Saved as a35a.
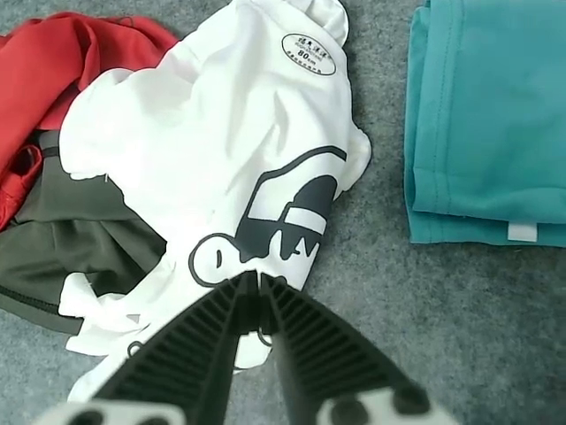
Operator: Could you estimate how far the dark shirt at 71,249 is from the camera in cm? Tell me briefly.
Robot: About 24.1 centimetres.
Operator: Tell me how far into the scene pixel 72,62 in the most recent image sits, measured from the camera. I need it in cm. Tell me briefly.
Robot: 23.8 centimetres, roughly.
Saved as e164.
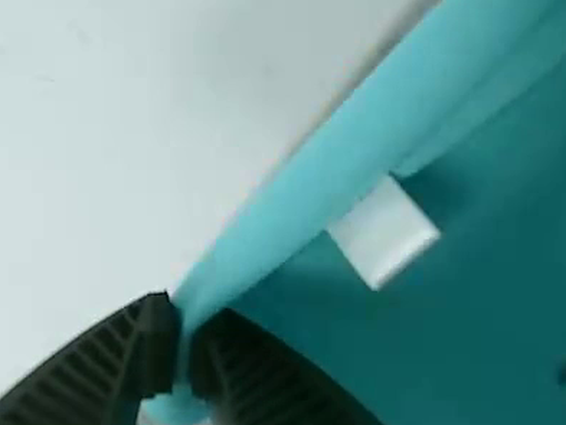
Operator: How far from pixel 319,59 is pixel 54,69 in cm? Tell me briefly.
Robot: About 11.2 centimetres apart.
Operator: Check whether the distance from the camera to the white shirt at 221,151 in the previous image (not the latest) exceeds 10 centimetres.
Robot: Yes.
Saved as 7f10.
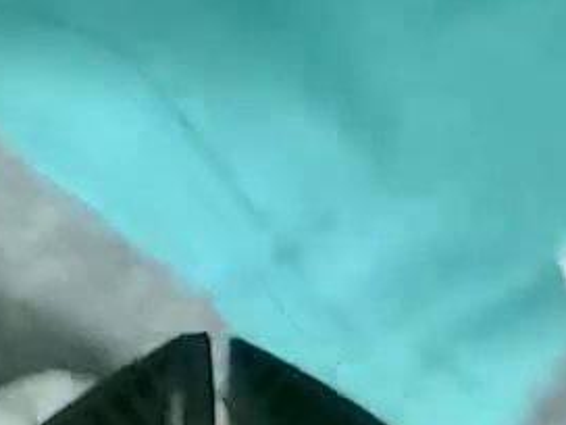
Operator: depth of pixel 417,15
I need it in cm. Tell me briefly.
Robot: Around 17.0 centimetres.
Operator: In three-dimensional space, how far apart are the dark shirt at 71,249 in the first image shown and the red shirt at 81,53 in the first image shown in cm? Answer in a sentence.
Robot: It's about 11.9 centimetres.
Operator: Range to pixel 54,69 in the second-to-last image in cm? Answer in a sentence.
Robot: It's about 26.8 centimetres away.
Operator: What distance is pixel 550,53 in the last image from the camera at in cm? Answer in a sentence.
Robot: Its depth is about 17.0 centimetres.
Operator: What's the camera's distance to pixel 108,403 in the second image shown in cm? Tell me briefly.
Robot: Roughly 9.8 centimetres from the viewpoint.
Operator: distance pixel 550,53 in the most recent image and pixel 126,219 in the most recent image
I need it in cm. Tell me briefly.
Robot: Roughly 8.7 centimetres.
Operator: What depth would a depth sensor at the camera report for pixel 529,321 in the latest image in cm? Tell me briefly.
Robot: Close to 18.8 centimetres.
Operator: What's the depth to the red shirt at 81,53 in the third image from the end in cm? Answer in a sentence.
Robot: Its depth is about 24.3 centimetres.
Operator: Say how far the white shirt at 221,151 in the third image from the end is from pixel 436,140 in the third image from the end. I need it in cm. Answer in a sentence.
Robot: I get 12.4 centimetres.
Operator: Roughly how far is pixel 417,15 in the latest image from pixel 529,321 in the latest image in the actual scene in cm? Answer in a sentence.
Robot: My estimate is 6.5 centimetres.
